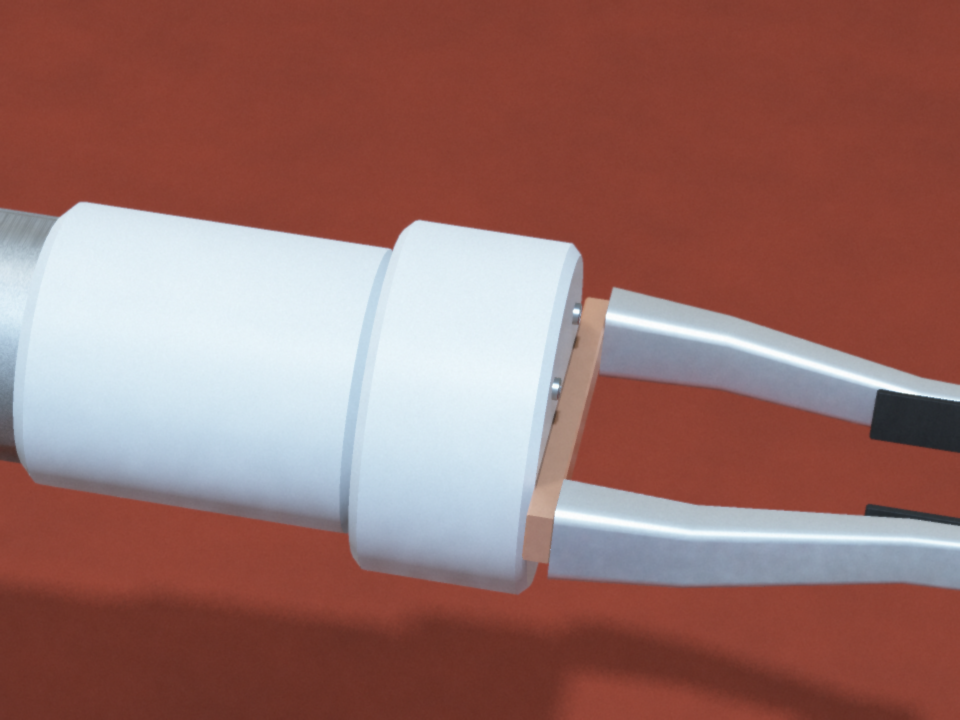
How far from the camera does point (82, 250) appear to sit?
684 mm

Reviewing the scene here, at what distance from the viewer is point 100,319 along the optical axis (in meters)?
0.676

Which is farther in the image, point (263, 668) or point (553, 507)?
point (263, 668)

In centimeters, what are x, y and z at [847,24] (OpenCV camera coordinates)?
(15.3, -14.0, 132.2)

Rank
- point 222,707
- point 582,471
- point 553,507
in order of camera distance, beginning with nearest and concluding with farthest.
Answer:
point 553,507 → point 222,707 → point 582,471

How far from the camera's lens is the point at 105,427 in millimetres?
679

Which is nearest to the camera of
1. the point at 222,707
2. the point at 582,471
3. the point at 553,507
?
the point at 553,507

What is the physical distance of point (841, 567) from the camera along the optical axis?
65.9cm

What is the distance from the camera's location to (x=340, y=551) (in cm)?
99.1

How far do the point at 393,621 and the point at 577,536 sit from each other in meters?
0.315

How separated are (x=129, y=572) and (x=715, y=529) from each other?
1.191 ft

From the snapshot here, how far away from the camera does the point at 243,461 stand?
678 millimetres

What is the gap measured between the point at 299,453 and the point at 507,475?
0.046 metres

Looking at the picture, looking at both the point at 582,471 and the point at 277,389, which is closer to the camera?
the point at 277,389

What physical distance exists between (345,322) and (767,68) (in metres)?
0.638

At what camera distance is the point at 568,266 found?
680 millimetres

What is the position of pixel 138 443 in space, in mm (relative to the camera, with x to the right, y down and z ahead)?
(-73, 18, 680)

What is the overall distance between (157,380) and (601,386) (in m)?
0.417

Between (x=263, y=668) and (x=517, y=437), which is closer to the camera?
(x=517, y=437)

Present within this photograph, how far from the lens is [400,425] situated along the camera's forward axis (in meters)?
0.662

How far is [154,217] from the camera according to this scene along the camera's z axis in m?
0.698

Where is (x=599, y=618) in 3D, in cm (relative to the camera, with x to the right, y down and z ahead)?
(3.6, 7.8, 96.4)
